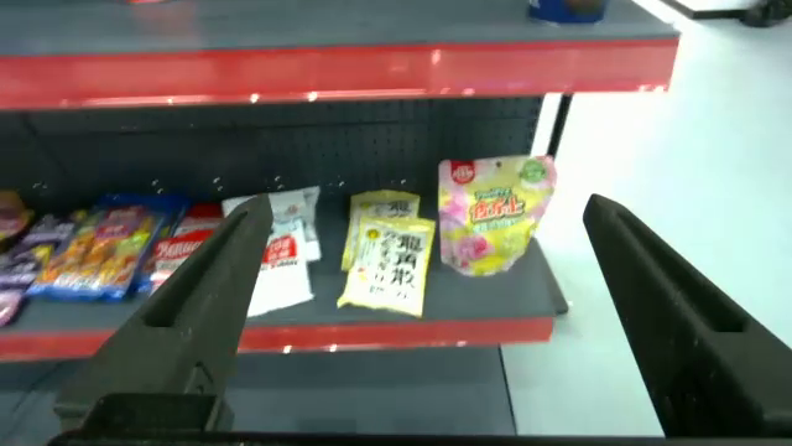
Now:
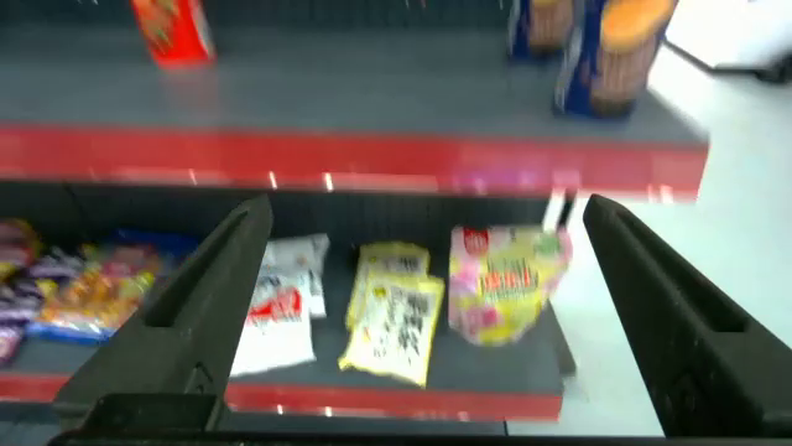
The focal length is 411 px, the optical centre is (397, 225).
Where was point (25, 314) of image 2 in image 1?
[22, 278]
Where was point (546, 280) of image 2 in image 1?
[533, 207]
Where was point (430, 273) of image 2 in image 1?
[420, 214]
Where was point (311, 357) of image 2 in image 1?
[309, 298]
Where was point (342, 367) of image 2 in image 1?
[340, 305]
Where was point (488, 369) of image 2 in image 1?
[481, 299]
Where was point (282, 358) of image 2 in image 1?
[282, 301]
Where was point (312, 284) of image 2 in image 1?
[306, 232]
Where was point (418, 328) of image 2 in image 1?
[412, 264]
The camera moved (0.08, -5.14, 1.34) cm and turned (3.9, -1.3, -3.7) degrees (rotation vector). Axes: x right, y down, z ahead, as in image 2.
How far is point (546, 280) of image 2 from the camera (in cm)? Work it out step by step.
Match in image 1: (533, 207)
Lens distortion: small
Corrected for the turn = (533, 207) rotated by (-3.9, 1.3, 3.7) degrees = (543, 244)
Parallax in y = 244 − 280 = -36 px
Pixels from centre = 244 − 225 = 19 px
Depth = (focal length × move down − pixels from centre × move ahead) ÷ parallax = (411 × (-5.14) − 19 × 1.34) ÷ (-36) = (-2112.54 − 25.46) ÷ (-36) = -2138 ÷ (-36) = 59.4 cm
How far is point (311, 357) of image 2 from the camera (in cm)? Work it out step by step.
Match in image 1: (309, 298)
Lens distortion: small
Corrected for the turn = (309, 298) rotated by (-3.9, 1.3, 3.7) degrees = (312, 321)
Parallax in y = 321 − 357 = -36 px
Pixels from centre = 321 − 225 = 96 px
Depth = (focal length × move down − pixels from centre × move ahead) ÷ parallax = (411 × (-5.14) − 96 × 1.34) ÷ (-36) = (-2112.54 − 128.64) ÷ (-36) = -2241.18 ÷ (-36) = 62.3 cm
